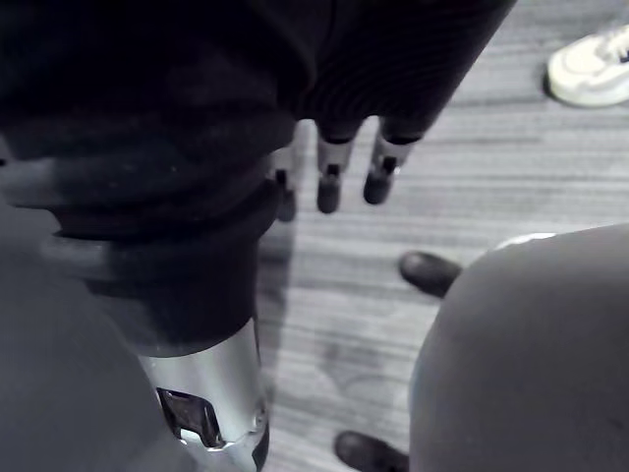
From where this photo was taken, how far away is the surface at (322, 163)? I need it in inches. Estimated at 5.2 inches.
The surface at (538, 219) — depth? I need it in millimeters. 479 millimeters, roughly.
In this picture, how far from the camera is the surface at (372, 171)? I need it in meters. Depth: 0.147 meters.
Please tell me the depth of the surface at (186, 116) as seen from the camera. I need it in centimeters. 4.3 centimeters, roughly.
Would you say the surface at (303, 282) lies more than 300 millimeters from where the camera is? Yes.
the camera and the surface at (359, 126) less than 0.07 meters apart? No.
